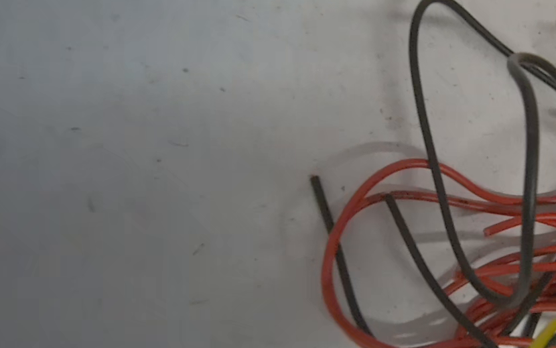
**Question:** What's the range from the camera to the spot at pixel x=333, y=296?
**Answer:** roughly 6 inches

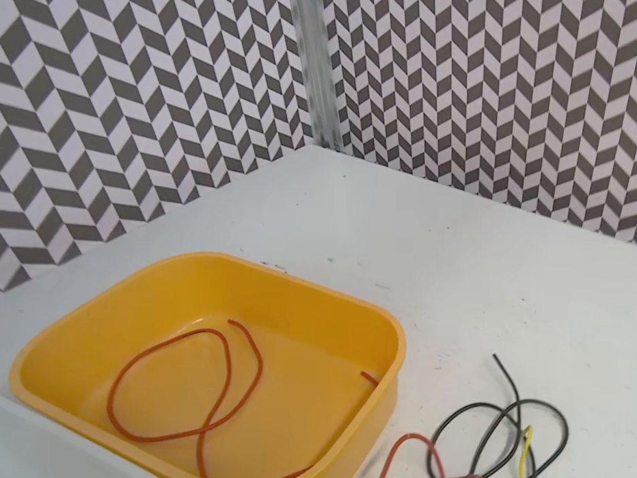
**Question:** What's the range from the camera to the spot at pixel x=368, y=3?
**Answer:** roughly 28 inches

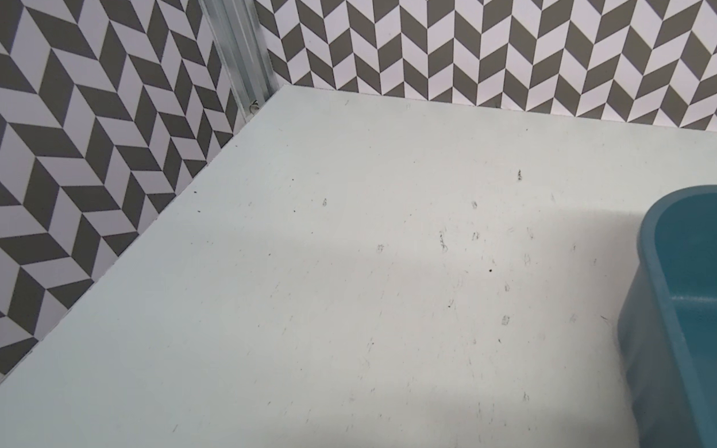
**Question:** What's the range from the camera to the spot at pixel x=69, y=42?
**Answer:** roughly 14 inches

